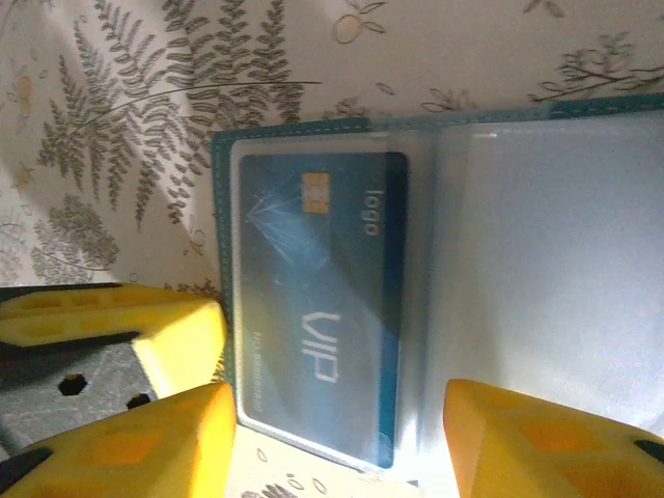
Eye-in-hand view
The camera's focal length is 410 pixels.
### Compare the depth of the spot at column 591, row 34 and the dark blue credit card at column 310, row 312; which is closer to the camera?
Closer: the spot at column 591, row 34

